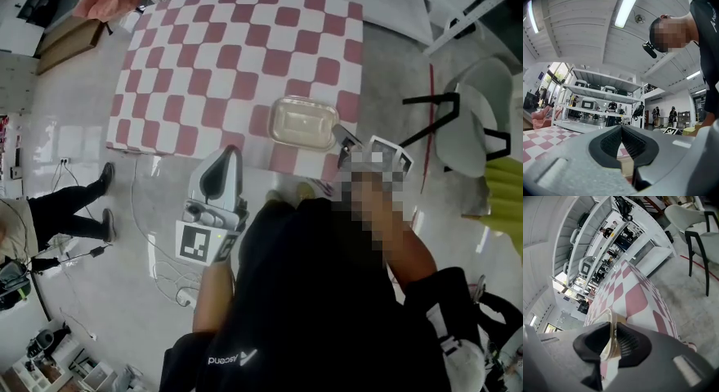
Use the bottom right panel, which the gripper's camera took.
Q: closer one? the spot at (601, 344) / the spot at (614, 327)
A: The spot at (601, 344)
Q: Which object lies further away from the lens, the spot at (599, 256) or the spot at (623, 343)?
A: The spot at (599, 256)
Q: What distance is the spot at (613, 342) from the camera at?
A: 0.089 m
